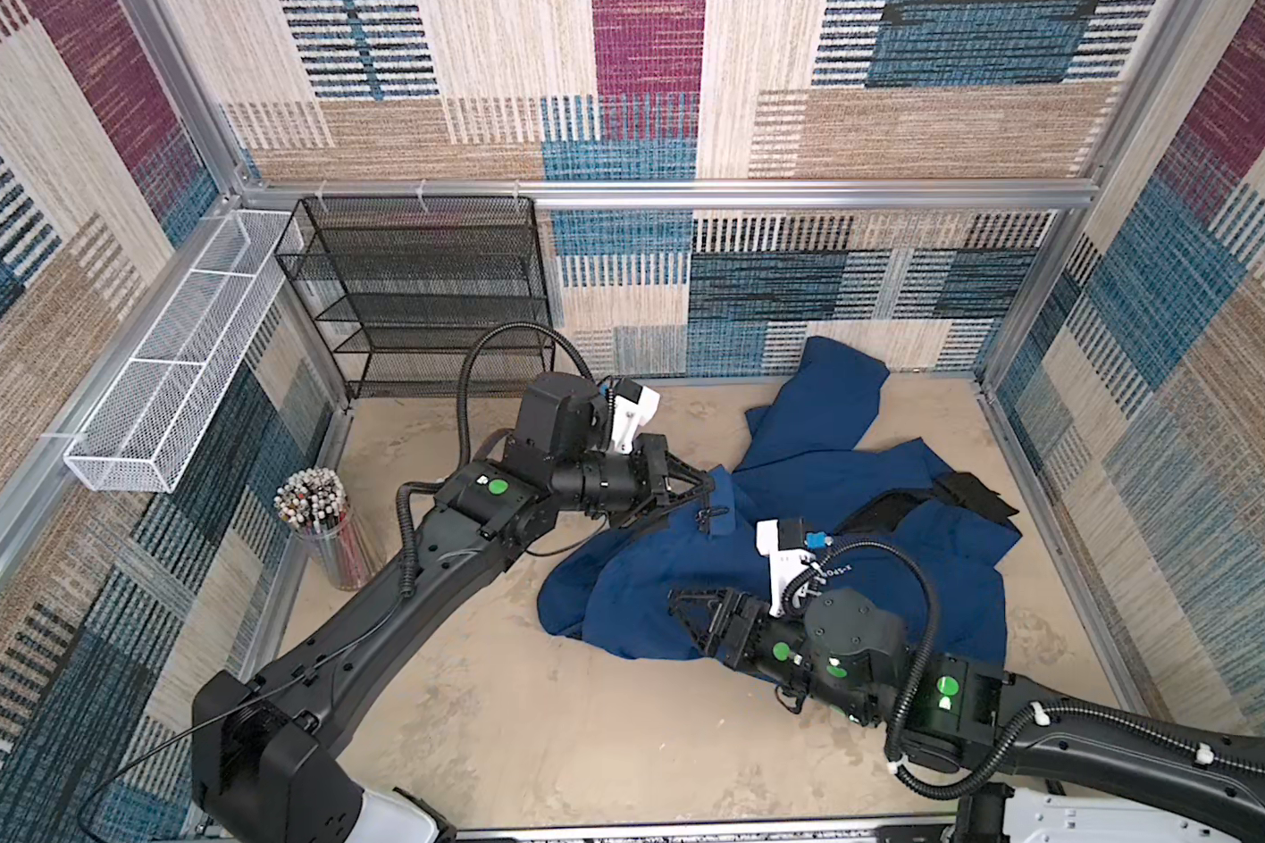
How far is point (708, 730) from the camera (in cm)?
84.4
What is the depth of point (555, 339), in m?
0.69
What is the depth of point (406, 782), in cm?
81.4
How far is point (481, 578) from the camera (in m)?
0.53
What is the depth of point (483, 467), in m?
0.57
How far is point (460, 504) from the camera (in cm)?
53.7
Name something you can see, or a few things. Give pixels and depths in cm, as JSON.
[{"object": "white wire mesh basket", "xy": [140, 437], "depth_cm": 71.2}, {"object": "black wire mesh shelf", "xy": [410, 296], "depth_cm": 111.9}]
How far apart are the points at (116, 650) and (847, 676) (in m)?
0.76
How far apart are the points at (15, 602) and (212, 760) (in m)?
0.36
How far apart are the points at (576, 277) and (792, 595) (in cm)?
68.7
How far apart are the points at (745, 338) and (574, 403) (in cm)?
68.3
